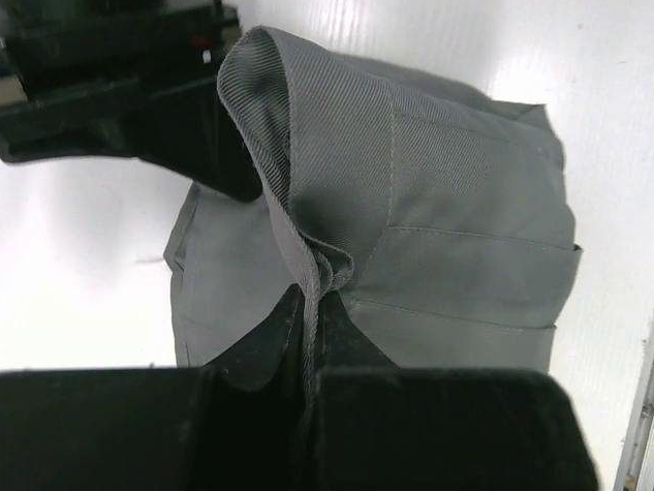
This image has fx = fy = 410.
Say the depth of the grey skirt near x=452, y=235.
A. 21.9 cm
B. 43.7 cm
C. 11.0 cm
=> A.
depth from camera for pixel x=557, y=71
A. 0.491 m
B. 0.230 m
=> B.
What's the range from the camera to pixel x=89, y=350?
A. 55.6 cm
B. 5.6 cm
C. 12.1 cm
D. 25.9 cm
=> D.
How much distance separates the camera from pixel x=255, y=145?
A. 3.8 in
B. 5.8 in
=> B.
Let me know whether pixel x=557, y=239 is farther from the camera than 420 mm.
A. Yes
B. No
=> B.
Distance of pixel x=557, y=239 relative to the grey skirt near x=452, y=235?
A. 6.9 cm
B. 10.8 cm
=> A.
